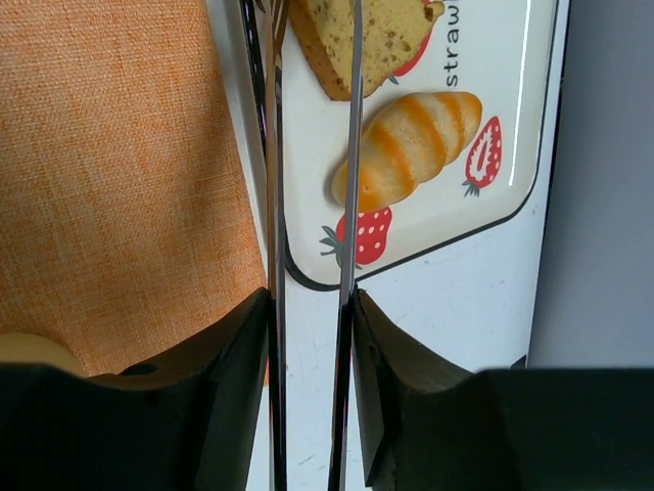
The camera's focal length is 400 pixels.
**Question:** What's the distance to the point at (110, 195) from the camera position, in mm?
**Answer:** About 193 mm

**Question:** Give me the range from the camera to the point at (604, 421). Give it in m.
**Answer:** About 0.031 m

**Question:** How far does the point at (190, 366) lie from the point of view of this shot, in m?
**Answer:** About 0.077 m

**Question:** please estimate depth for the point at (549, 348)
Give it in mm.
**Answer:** About 510 mm

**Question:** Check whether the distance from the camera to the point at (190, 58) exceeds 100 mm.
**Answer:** Yes

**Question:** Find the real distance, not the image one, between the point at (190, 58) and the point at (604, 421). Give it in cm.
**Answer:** About 20.8 cm

